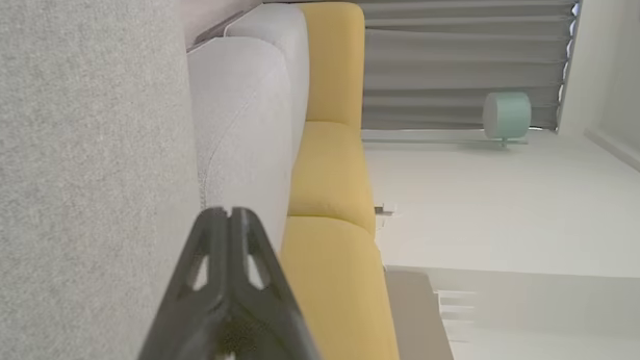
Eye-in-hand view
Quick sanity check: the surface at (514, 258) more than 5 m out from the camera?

no

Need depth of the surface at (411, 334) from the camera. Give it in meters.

Its depth is about 1.72 m.

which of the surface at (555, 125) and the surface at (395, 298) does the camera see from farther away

I think the surface at (555, 125).

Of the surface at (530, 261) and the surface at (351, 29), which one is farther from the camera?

My answer is the surface at (351, 29).

